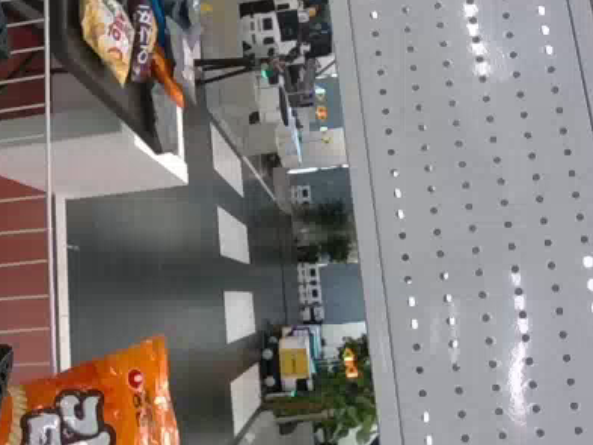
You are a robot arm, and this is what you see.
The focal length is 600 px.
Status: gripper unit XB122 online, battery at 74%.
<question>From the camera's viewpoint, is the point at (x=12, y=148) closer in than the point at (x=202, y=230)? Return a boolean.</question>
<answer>true</answer>
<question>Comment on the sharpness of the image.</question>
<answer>Somewhat soft and grainy.</answer>
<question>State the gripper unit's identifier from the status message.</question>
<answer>The gripper unit's identifier is XB122.</answer>
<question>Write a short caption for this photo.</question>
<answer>A sideways view of snack bags and a perforated grey panel in an indoor space.</answer>
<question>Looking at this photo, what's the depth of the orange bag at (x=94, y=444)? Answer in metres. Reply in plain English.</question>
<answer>Maybe 0.40 meters.</answer>
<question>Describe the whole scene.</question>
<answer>The view is turned sideways and shows an indoor space with a dark floor marked by light rectangular patches. Colourful snack bags appear along the left side, and a pale grey panel full of small holes fills the right. Green plants and assorted equipment can be seen in the background.</answer>
